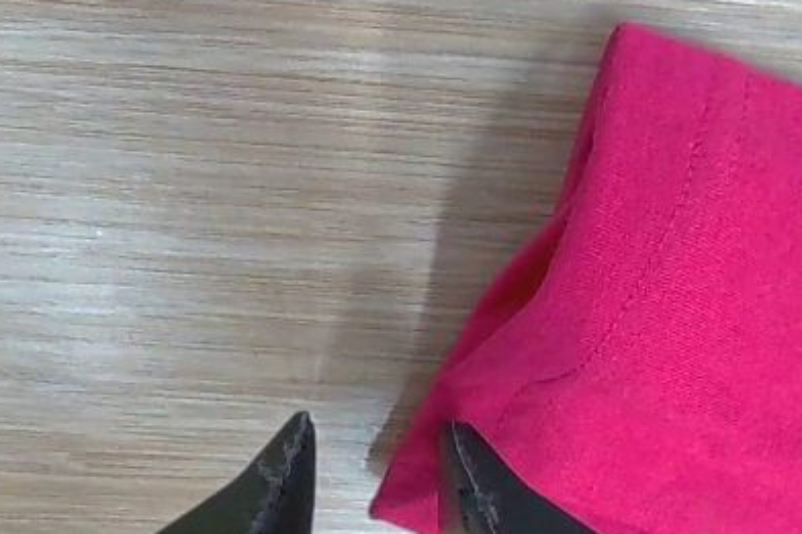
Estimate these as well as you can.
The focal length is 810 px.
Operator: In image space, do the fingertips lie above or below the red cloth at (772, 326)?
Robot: below
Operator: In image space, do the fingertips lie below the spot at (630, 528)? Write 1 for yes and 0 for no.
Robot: 0
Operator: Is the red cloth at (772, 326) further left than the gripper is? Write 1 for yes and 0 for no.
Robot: 0
